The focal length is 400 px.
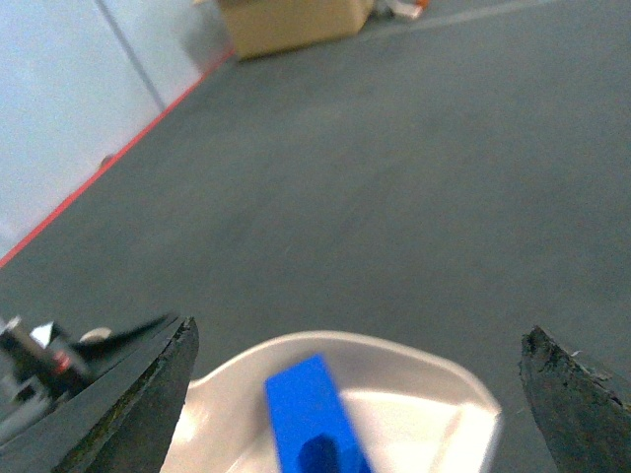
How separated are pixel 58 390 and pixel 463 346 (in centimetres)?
34.6

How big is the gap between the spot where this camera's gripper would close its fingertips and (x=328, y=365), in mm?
198

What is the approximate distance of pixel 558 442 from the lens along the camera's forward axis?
8.5cm

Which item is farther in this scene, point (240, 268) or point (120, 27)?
point (120, 27)

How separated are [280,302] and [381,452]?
27.5 cm

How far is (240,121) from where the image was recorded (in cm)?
99.0

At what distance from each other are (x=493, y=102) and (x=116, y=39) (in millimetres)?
1014

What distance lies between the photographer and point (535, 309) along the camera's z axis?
404mm

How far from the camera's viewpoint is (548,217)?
0.491m

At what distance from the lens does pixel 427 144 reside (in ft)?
2.238

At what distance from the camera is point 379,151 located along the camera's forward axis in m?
0.709

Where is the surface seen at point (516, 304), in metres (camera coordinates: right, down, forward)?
(0.205, 0.063, 0.415)

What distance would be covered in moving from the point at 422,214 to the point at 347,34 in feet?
2.993

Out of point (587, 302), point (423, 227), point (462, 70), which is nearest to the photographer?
point (587, 302)

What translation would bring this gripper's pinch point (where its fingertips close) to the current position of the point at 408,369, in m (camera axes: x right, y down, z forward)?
(0.050, 0.062, 0.167)

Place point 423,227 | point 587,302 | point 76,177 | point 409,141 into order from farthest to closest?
point 76,177, point 409,141, point 423,227, point 587,302

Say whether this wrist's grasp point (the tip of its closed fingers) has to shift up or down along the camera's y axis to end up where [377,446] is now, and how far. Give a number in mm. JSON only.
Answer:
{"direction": "down", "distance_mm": 111}

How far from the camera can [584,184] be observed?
514 millimetres

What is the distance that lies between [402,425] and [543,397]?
19.4cm

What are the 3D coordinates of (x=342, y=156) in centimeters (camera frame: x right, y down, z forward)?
(3.9, -16.4, 73.1)

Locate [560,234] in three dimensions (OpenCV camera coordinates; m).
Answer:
(0.283, -0.013, 0.467)

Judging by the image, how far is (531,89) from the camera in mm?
716

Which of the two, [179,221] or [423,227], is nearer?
[423,227]

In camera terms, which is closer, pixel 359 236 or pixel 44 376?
pixel 44 376

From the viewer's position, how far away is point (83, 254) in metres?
0.733

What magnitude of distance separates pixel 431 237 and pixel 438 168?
16.1 cm

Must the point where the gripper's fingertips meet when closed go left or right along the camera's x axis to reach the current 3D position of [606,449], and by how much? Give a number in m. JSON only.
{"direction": "right", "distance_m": 0.044}
